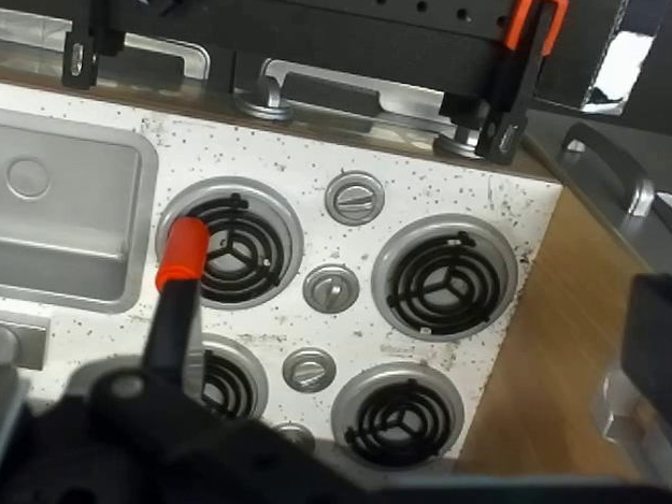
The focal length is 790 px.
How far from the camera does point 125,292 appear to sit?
74.2cm

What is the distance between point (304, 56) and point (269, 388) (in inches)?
15.51

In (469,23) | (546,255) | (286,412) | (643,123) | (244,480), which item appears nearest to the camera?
(244,480)

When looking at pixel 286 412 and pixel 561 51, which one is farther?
pixel 286 412

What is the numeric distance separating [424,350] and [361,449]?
13.3 centimetres

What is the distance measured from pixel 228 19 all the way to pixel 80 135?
0.242 metres

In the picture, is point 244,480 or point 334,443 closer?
point 244,480

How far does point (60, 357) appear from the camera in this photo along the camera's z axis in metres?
0.777

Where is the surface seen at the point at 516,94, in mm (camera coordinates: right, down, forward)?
(108, -95, 478)

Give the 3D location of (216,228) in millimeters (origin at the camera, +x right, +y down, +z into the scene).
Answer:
(-107, -21, 696)

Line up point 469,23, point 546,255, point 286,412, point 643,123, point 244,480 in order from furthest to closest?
point 286,412 > point 546,255 > point 643,123 > point 469,23 > point 244,480

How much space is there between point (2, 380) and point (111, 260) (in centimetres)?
70.6

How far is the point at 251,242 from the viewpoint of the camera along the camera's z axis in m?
0.703

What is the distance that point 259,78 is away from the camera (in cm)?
71.1

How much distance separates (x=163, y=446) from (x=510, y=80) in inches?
16.84

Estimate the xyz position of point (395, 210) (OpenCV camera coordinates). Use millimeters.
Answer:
(52, -38, 705)

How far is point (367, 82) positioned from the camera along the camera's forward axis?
786mm

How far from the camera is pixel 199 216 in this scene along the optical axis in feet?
2.271

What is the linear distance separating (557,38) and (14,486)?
1.483 feet

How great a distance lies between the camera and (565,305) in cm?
68.3

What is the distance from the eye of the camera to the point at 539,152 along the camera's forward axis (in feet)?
2.504

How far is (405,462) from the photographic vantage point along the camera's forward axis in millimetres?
837
